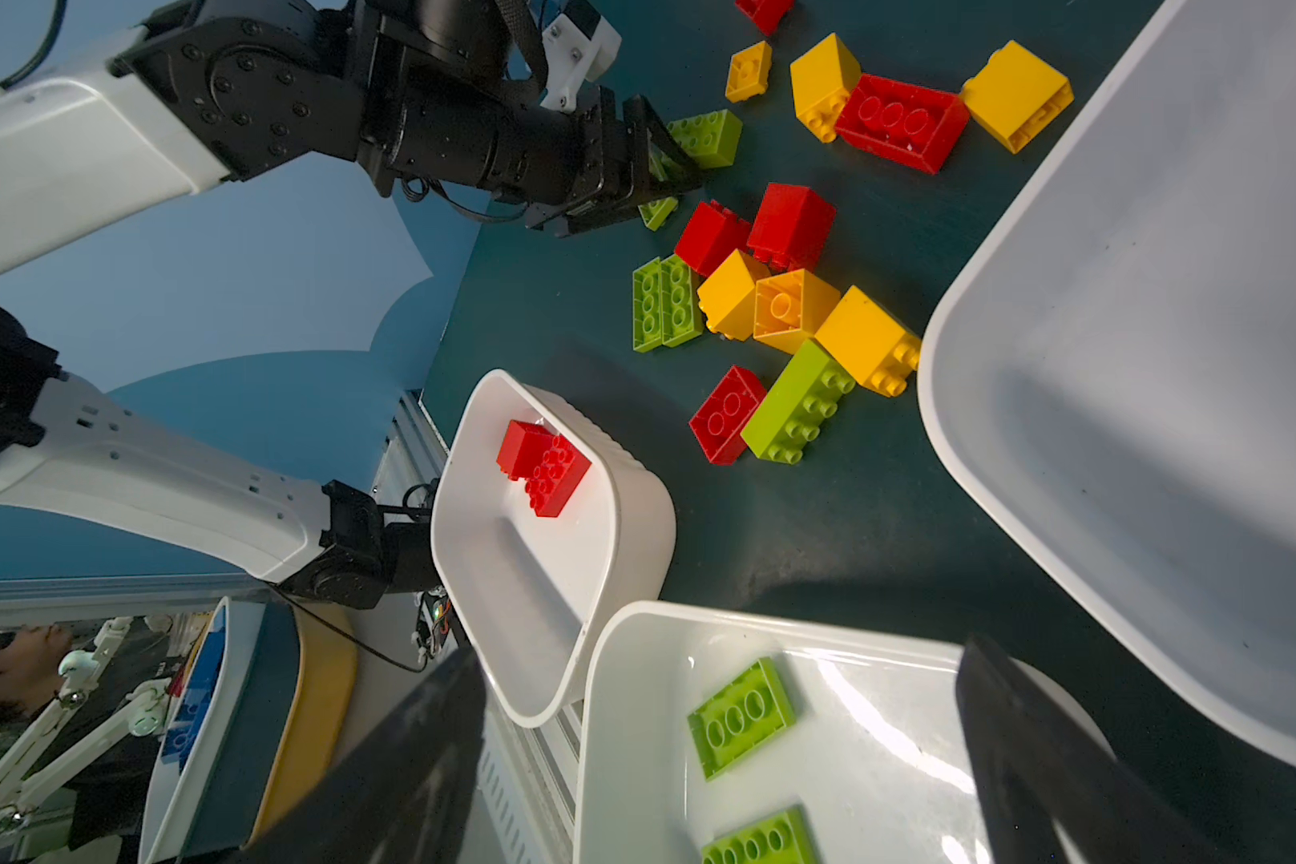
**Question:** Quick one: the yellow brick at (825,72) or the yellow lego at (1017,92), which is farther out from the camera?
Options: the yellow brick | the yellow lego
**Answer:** the yellow brick

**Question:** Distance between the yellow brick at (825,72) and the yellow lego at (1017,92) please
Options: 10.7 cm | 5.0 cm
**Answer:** 10.7 cm

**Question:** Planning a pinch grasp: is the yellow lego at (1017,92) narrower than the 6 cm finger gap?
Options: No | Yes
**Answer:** Yes

